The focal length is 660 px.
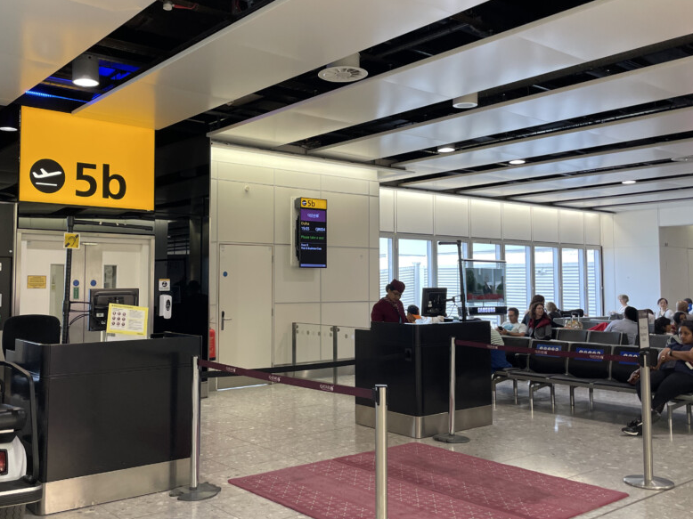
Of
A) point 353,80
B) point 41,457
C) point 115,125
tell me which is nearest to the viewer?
point 41,457

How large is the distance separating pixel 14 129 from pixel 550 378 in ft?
23.2

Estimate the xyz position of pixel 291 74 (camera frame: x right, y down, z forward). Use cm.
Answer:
(-55, -186, 655)

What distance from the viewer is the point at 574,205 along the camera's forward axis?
18833mm

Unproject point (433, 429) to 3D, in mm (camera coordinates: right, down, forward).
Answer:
(885, 1746, 6916)

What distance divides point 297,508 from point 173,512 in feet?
2.77

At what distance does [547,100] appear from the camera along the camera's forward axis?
768cm

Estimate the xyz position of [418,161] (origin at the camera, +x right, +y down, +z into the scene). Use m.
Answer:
(1.25, -1.73, 11.69)

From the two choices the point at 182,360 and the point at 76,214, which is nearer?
the point at 182,360

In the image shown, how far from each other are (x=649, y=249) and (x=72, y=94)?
16655mm

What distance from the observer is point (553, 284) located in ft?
61.8

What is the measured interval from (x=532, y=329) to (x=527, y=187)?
5.47m

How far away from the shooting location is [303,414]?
8029mm

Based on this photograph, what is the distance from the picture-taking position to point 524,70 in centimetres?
654

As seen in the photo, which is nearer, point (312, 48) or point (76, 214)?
point (312, 48)

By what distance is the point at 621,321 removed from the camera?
34.3ft

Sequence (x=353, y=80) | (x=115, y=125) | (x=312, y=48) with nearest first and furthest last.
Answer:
(x=312, y=48)
(x=353, y=80)
(x=115, y=125)

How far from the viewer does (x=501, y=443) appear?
661cm

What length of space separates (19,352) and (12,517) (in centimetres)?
137

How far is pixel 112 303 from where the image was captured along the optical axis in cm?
506

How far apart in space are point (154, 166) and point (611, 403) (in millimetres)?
6809

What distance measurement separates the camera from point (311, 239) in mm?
11151

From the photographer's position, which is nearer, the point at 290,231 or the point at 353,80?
the point at 353,80
